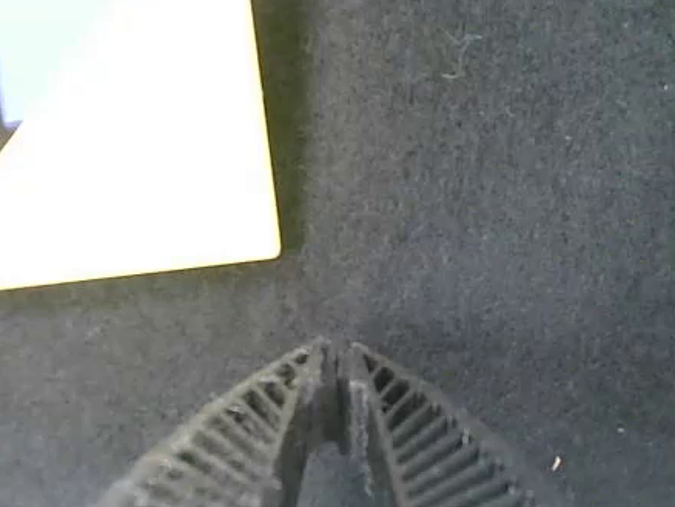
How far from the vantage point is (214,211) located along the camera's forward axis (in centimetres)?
14.1

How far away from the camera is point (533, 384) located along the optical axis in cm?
14.7

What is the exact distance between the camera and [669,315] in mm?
147

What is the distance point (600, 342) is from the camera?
5.78 inches

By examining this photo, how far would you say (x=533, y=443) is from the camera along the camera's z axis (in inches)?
5.74

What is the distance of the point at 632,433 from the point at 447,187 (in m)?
0.066

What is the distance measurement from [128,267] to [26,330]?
2.7 centimetres

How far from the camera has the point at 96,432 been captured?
0.148 metres

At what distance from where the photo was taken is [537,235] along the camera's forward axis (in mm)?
148

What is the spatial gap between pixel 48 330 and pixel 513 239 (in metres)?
0.099

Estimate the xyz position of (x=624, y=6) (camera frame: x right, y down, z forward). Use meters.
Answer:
(0.063, -0.054, 0.150)

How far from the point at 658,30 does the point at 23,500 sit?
166mm

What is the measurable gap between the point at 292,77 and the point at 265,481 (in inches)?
3.45

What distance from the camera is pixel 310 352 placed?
126 millimetres

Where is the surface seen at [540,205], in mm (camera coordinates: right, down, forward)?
(44, -10, 148)

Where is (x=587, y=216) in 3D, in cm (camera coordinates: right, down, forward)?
(5.4, -0.8, 14.8)

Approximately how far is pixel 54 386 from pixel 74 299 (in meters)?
0.018

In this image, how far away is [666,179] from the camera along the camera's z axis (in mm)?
148
